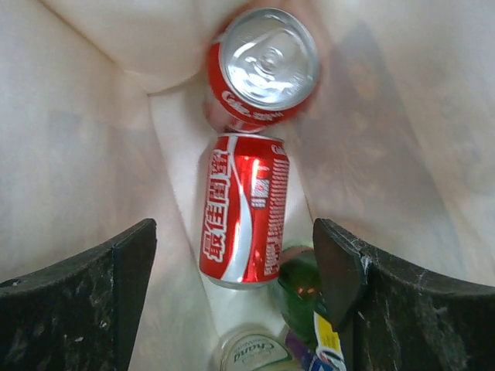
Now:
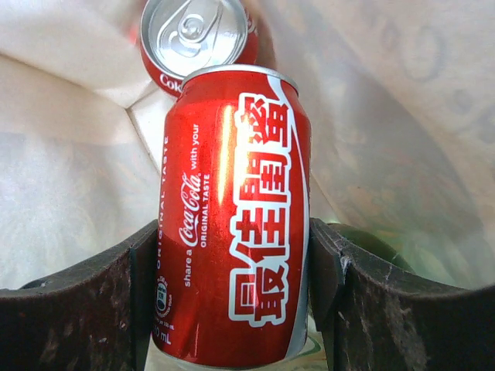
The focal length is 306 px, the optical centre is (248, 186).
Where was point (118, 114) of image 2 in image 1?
[140, 97]
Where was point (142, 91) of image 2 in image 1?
[172, 82]
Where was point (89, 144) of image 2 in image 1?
[118, 128]
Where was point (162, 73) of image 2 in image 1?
[228, 90]
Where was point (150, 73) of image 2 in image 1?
[213, 84]
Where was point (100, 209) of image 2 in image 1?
[121, 197]
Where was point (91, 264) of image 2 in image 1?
on the gripper
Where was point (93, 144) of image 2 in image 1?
[120, 129]
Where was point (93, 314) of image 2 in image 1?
on the gripper
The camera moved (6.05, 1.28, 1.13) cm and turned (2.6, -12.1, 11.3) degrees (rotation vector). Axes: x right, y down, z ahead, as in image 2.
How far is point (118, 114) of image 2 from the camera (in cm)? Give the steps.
Same point in image 1: (140, 97)
Lens distortion: small
With the camera's turn undone = (140, 97) rotated by (-2.6, 12.1, -11.3) degrees = (196, 131)
Parallax in x = 196 − 118 = 78 px
Pixels from centre = 196 − 248 = -52 px
Depth = (focal length × move right − pixels from centre × move ahead) / parallax = (306 × 6.05 − (-52) × 1.13) / 78 = (1851.3 − (-58.76)) / 78 = 1910.06 / 78 = 24.5 cm
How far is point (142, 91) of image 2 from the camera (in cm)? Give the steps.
Same point in image 1: (172, 82)
Lens distortion: small
With the camera's turn undone = (172, 82) rotated by (-2.6, 12.1, -11.3) degrees = (222, 110)
Parallax in x = 222 − 142 = 80 px
Pixels from centre = 222 − 248 = -26 px
Depth = (focal length × move right − pixels from centre × move ahead) / parallax = (306 × 6.05 − (-26) × 1.13) / 80 = (1851.3 − (-29.38)) / 80 = 1880.68 / 80 = 23.5 cm
